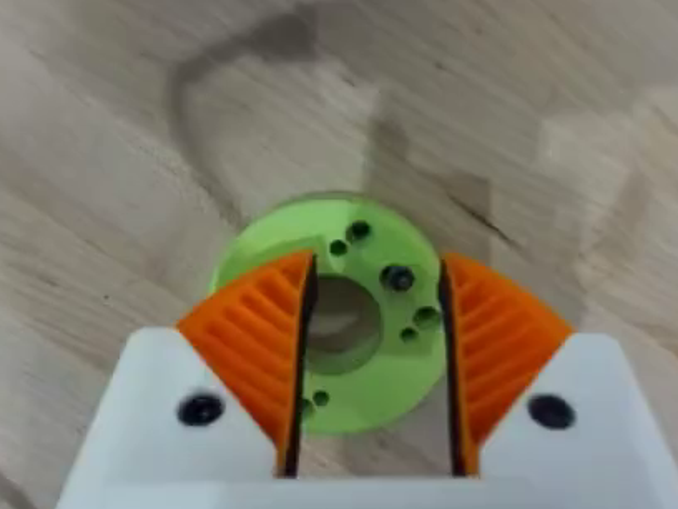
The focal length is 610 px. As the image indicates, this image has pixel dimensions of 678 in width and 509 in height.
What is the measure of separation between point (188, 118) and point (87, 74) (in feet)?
0.128

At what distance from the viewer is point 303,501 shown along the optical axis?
0.304 feet

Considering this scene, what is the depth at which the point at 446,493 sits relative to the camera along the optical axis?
0.304 feet

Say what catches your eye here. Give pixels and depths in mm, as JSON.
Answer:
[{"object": "green round holder", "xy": [344, 300], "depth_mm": 234}]

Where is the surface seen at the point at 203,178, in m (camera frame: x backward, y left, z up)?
(-0.228, 0.050, 0.028)

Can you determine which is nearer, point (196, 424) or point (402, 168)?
point (196, 424)

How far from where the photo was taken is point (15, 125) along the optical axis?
227mm

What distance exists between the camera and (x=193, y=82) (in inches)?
8.66

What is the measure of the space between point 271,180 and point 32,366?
0.126 metres

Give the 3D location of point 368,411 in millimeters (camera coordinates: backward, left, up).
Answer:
(-227, -11, -59)

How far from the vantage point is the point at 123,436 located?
0.111m

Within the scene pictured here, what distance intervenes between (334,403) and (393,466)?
50 mm

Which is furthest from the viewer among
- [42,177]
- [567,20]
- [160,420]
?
[42,177]

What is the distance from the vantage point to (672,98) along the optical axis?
0.212 meters

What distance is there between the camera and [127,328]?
0.803 ft

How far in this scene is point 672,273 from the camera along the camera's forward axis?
0.228m

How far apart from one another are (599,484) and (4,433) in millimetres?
246
